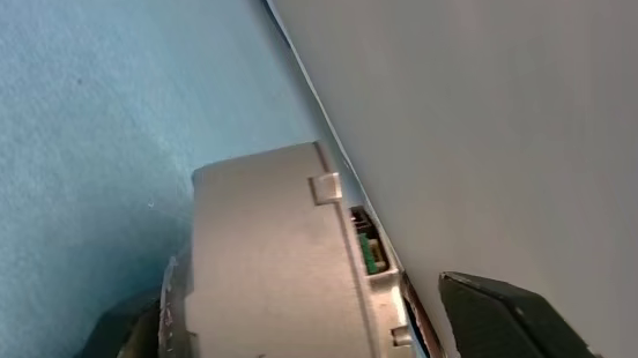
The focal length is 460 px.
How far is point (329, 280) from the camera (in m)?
0.08
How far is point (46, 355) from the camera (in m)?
0.09
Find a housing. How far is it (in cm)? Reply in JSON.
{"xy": [286, 334], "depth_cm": 7.4}
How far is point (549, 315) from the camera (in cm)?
7.4
